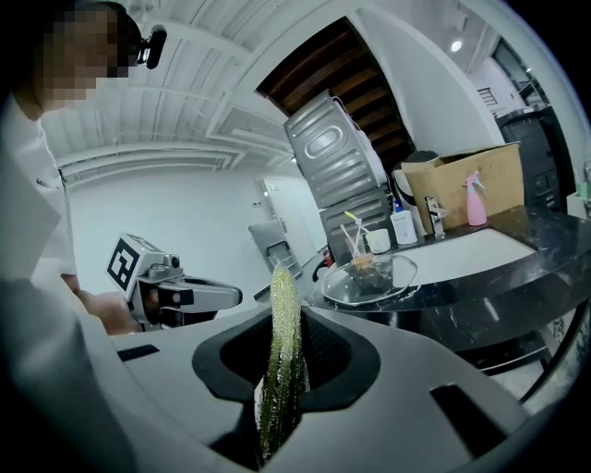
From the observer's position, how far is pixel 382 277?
1.203 feet

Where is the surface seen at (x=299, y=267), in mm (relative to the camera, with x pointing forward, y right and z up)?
(2483, 118, -556)

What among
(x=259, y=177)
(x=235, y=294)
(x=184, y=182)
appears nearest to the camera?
(x=235, y=294)

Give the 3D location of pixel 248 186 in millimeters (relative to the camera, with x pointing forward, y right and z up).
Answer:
(2479, -830, 950)

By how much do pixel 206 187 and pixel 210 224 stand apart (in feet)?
1.93

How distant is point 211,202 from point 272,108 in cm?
158.1

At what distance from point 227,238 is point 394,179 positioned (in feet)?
7.71

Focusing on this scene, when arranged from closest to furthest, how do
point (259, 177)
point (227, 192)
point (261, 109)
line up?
point (261, 109), point (227, 192), point (259, 177)

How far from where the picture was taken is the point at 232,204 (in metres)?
2.15

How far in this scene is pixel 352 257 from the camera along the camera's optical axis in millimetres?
671

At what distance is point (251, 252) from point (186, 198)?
4.121 feet

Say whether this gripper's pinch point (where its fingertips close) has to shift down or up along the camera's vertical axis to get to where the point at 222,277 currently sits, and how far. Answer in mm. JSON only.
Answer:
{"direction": "down", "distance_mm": 504}

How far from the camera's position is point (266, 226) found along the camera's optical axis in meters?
2.33

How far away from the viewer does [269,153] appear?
2.52 m

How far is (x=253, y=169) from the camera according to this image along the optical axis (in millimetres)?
2648

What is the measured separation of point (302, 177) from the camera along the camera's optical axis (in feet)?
12.47

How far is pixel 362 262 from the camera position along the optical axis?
403mm

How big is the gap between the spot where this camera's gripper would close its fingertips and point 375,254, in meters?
0.62

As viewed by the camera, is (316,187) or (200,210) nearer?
(316,187)

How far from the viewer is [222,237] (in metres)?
1.89

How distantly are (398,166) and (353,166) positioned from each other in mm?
954

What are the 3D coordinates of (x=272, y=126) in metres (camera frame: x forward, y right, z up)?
(1.919, -0.328, 1.802)

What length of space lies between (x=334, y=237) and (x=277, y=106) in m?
1.73

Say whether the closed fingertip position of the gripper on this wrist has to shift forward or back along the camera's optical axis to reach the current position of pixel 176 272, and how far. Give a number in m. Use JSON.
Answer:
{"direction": "forward", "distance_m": 0.067}

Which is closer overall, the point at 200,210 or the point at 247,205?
the point at 200,210

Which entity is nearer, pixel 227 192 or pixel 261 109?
pixel 261 109

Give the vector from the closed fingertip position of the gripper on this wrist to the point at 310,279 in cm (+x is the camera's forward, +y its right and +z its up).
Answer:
(206.8, 29.0, -63.3)
